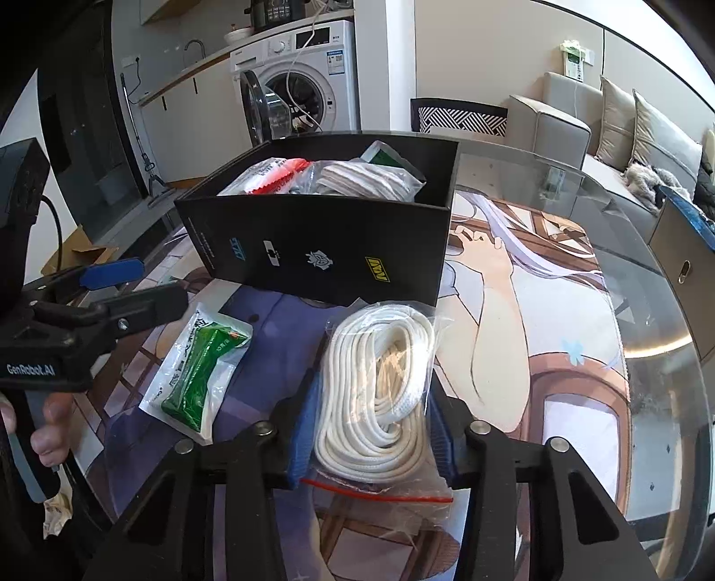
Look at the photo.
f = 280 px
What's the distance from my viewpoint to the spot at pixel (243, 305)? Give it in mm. 173
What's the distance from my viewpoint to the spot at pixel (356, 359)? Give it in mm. 115
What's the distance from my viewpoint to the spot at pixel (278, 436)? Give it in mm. 75
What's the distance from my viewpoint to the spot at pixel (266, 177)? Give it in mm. 139
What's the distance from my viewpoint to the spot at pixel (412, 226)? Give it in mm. 110
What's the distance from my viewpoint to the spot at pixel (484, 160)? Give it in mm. 418
